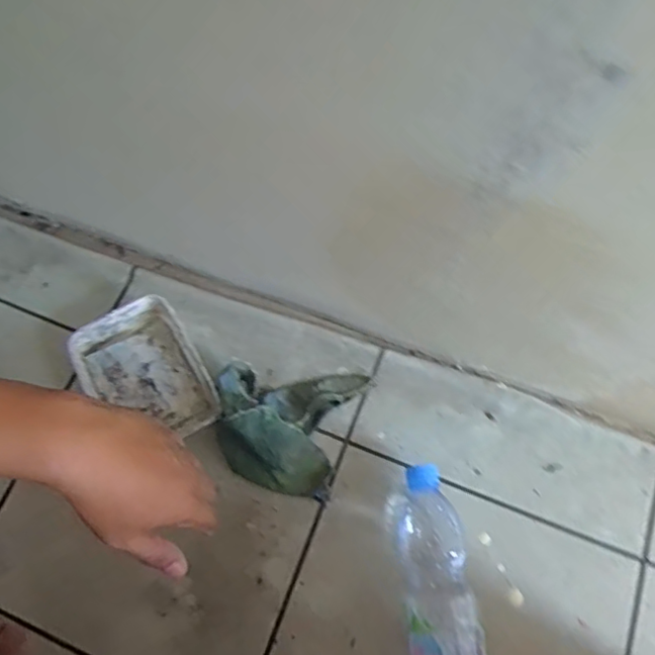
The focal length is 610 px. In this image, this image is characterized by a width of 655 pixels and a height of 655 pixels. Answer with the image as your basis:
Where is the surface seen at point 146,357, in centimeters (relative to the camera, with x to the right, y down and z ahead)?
(-21.4, 3.5, 71.9)

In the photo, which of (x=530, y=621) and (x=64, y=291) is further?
(x=64, y=291)

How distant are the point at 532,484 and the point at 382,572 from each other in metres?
0.182

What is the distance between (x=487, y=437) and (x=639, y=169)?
37.4 cm

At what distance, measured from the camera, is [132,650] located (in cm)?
59.9

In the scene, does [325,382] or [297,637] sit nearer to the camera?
[297,637]

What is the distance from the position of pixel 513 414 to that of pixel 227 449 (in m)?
0.315

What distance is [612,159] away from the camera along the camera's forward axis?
0.355 m

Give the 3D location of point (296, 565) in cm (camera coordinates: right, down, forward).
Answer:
(-3.2, 24.3, 62.3)

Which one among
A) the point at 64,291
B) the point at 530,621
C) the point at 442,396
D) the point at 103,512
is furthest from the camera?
the point at 64,291

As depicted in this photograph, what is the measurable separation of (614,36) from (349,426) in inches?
18.50

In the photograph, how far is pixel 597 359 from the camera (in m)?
0.559

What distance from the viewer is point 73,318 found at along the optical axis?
77.4 cm

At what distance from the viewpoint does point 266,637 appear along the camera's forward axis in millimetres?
597

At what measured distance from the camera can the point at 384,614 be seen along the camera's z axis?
0.593 metres

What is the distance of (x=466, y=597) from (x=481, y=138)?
402 mm

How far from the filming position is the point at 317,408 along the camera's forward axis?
0.672 metres

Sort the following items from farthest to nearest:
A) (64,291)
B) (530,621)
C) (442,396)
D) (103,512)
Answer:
(64,291), (442,396), (530,621), (103,512)

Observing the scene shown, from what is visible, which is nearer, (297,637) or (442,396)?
(297,637)

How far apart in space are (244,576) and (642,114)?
0.536m

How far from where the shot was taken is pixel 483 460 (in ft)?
2.151

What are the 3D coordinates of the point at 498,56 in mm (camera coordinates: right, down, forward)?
(91, -144, 324)

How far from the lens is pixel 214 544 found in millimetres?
634
